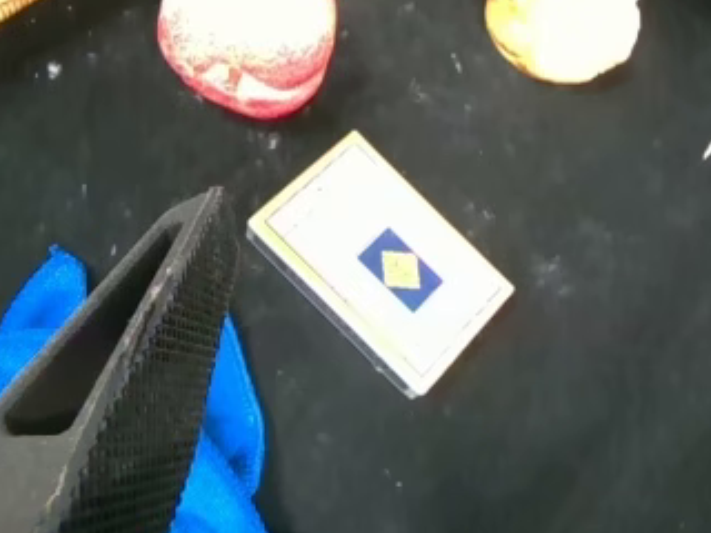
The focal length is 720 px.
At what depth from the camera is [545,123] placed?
34.5 centimetres

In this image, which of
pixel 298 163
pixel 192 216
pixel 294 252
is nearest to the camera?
pixel 192 216

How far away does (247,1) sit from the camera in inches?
10.45

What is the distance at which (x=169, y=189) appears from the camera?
0.984 ft

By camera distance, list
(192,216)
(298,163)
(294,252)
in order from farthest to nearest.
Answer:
1. (298,163)
2. (294,252)
3. (192,216)

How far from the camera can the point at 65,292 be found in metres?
0.268

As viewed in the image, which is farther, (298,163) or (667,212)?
(667,212)

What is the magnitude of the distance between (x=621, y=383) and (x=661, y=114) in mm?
147

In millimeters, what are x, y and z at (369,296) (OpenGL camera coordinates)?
(7, -12, -287)

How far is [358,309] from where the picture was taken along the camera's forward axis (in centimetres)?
28.5

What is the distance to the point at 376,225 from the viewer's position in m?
0.296

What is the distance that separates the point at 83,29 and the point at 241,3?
0.085 meters

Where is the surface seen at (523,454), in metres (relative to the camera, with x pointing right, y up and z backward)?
(0.071, -0.079, -0.299)

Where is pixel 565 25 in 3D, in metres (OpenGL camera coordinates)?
(0.099, 0.114, -0.323)

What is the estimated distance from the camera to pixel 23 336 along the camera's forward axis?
0.242 metres

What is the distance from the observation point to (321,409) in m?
0.289

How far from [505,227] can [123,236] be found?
0.163 m

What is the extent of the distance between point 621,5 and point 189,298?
298mm

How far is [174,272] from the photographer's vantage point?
0.321ft

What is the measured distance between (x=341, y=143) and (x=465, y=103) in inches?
2.92

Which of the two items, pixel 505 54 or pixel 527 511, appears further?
pixel 505 54

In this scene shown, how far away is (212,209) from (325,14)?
189 millimetres

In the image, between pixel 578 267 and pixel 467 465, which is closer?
pixel 467 465
